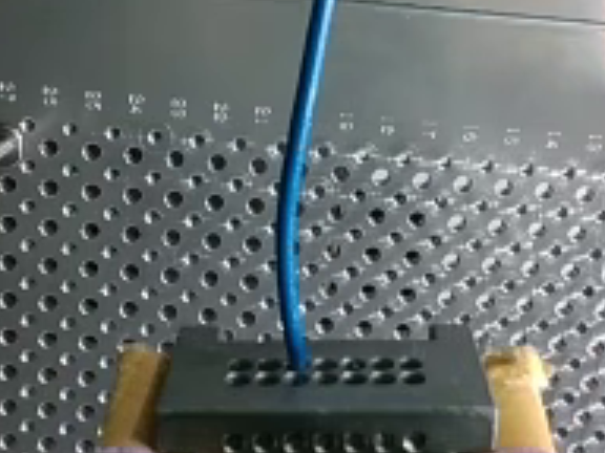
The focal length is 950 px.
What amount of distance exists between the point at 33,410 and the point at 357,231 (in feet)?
0.644

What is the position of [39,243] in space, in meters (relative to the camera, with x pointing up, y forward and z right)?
(-0.009, 0.474, -0.131)

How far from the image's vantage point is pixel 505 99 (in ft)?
1.484

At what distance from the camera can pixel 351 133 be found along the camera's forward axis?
45.8 centimetres

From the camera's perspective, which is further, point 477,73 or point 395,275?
point 395,275

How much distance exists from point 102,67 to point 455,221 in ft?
0.613

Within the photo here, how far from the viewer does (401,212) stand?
469 mm

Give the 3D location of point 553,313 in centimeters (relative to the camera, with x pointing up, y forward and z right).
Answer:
(-4.5, 48.5, 12.9)

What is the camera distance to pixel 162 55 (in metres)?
0.447

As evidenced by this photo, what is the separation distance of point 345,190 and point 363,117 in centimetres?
3.7

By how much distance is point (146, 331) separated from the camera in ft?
1.605

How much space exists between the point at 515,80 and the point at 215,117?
144 mm

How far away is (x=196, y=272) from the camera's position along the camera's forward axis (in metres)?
0.479

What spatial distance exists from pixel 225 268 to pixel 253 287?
0.059 feet

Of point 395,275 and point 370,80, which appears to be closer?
point 370,80

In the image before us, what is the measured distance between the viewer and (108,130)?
18.08 inches

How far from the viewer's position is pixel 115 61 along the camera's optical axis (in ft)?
1.471

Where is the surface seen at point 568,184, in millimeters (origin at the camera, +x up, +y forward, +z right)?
(21, 464, 131)

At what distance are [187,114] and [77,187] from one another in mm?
66

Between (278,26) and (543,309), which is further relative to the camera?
(543,309)

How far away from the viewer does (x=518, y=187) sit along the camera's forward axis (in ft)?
1.525
